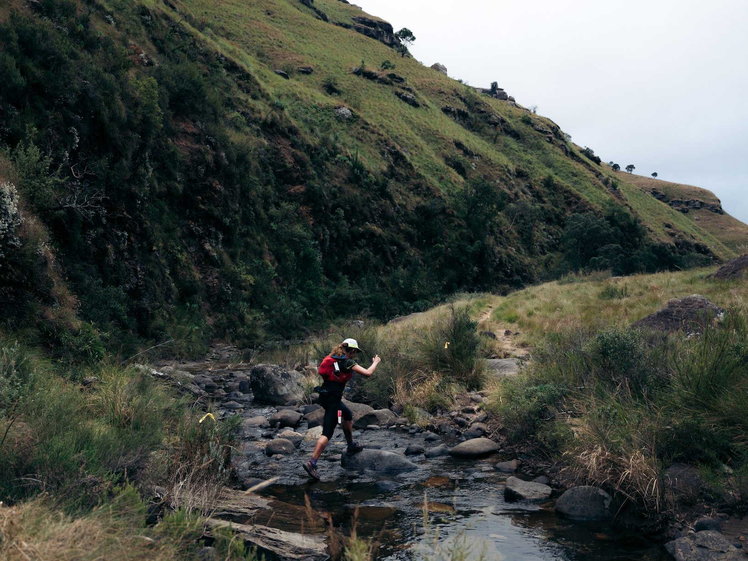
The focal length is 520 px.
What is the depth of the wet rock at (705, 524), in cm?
514.1
